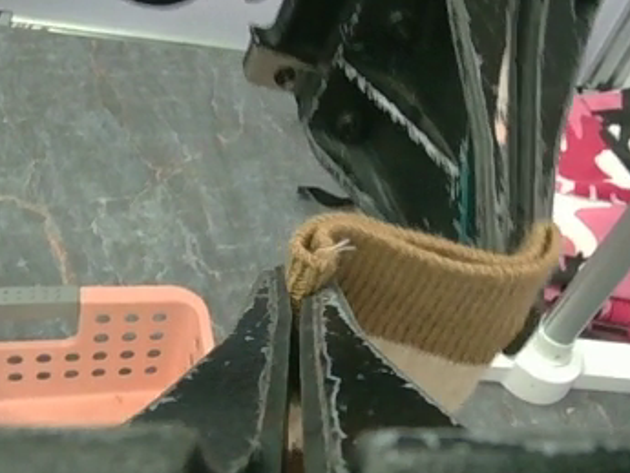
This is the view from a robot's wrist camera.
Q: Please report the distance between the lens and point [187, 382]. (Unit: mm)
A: 92 millimeters
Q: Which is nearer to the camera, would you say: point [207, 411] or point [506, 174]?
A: Point [207, 411]
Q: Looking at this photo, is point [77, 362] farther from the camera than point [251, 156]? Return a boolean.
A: False
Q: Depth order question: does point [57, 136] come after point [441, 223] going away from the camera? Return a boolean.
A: True
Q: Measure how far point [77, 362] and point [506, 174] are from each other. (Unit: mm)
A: 328 millimeters
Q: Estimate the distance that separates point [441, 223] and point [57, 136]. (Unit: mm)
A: 479 millimeters
